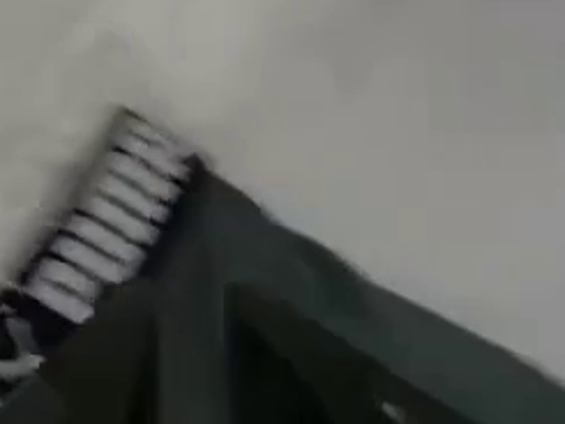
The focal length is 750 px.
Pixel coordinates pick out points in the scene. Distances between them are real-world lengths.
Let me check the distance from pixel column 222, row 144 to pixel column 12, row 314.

about 0.107 m

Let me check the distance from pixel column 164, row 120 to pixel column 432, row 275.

about 0.121 m

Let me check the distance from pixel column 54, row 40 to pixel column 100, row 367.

about 0.240 m

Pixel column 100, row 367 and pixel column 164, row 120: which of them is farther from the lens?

pixel column 164, row 120

